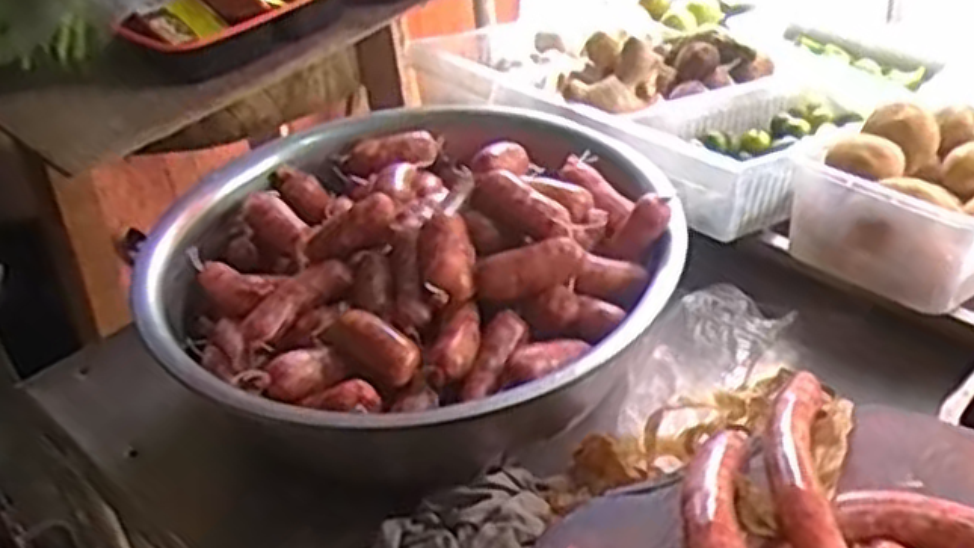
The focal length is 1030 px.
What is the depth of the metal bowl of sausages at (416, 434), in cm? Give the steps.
Opposite edges: (128, 286), (679, 286)
Actual size: about 39.3 cm
Size in the image = 679 - 128 = 551 px
Depth = focal length * actual size / size in the image = 1030 * 39.3 / 551 = 73.5 cm
